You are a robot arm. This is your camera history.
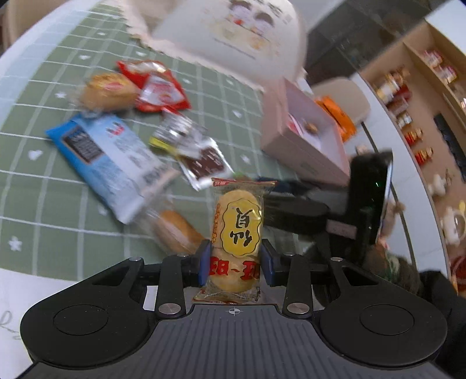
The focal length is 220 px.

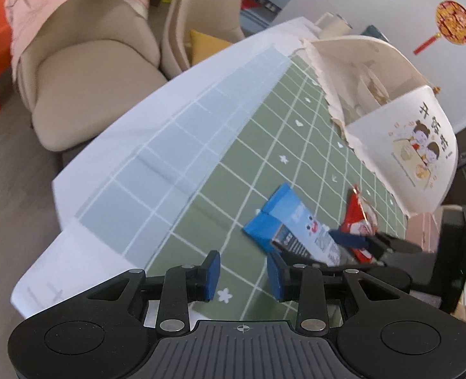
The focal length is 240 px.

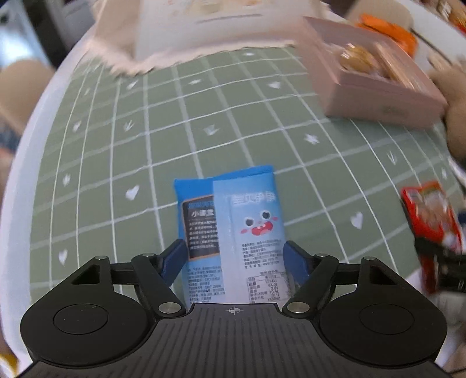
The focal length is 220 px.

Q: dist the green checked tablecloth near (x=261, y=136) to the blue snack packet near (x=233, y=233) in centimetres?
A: 11.7
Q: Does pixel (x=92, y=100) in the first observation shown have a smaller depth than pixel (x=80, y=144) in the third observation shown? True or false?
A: true
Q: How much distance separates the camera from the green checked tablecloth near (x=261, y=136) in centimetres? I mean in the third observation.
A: 21.8
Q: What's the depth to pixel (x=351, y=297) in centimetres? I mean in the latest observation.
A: 6.1
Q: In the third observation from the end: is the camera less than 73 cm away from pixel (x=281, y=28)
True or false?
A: true
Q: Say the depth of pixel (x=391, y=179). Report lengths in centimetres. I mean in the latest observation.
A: 19.2
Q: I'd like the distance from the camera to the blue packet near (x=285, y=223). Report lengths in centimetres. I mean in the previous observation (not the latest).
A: 24.4
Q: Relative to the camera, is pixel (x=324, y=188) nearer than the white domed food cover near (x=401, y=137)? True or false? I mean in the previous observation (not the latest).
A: true
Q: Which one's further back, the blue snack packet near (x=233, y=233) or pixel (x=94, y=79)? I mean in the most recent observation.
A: pixel (x=94, y=79)
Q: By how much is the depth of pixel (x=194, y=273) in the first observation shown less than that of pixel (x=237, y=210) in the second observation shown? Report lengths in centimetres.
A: 15.0
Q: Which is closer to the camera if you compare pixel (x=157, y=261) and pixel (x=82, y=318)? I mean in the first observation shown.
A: pixel (x=82, y=318)
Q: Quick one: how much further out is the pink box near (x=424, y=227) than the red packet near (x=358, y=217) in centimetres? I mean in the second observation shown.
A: 7.5
